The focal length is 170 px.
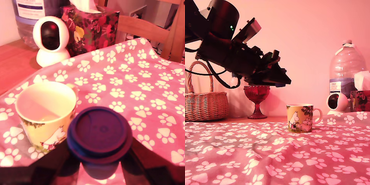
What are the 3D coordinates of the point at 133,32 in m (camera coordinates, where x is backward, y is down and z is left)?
(-0.692, -0.236, -0.162)

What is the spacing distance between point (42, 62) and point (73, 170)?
358 millimetres

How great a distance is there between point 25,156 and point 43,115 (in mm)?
72

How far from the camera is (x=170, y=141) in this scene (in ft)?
0.966

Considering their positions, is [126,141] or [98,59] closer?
[126,141]

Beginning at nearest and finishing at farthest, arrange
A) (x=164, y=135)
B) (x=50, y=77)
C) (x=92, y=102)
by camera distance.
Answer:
(x=164, y=135) → (x=92, y=102) → (x=50, y=77)

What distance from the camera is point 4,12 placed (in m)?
0.478

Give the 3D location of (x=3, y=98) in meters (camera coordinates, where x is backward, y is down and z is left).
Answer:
(-0.344, 0.011, 0.176)

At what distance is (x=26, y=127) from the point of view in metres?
0.229

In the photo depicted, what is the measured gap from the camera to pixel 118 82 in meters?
0.411

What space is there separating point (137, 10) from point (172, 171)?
133.3cm

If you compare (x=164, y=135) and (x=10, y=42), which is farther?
(x=10, y=42)

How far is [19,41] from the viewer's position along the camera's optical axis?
541 millimetres

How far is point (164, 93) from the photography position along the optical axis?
392 millimetres

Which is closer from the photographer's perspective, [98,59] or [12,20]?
[98,59]

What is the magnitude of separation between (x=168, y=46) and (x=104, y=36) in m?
0.327

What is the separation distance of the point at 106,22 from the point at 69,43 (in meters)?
0.112

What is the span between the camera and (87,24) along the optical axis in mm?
393

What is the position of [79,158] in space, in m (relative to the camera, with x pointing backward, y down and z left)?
(-0.082, 0.031, 0.006)

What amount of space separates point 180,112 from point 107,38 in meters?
0.244

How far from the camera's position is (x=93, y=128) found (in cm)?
8.7

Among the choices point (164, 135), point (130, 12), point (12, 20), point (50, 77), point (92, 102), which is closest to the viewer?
point (164, 135)

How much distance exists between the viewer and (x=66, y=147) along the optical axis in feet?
0.313
